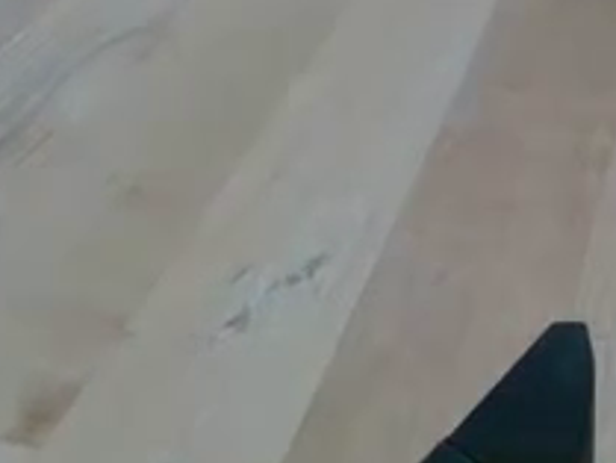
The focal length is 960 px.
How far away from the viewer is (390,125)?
26.4 cm

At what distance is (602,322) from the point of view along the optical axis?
20.2 cm

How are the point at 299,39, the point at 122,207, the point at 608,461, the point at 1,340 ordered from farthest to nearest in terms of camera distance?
the point at 299,39 > the point at 122,207 > the point at 1,340 > the point at 608,461

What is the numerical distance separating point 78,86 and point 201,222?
76mm

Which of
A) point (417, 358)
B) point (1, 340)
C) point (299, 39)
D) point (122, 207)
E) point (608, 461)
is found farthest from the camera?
point (299, 39)

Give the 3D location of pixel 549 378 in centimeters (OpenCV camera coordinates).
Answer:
(2.2, 1.4, 8.7)

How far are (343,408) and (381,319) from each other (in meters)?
0.024

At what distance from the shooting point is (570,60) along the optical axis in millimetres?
275

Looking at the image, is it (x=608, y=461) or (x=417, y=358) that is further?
(x=417, y=358)

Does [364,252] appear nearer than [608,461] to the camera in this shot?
No

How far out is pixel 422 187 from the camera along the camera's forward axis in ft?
0.800

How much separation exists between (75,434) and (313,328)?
2.00 inches

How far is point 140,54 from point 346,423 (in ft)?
0.506

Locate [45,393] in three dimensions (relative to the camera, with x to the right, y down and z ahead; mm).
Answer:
(-52, 33, 214)

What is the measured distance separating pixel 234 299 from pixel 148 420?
1.33 inches

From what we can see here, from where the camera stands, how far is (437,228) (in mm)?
232

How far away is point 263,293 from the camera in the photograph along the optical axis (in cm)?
22.5

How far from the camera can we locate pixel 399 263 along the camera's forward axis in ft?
0.738

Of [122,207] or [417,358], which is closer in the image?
[417,358]

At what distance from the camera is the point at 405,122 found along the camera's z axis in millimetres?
264

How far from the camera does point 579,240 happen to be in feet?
0.726

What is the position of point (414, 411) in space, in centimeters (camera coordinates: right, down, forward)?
(2.2, 3.6, 19.5)

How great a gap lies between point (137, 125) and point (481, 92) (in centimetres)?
9.6
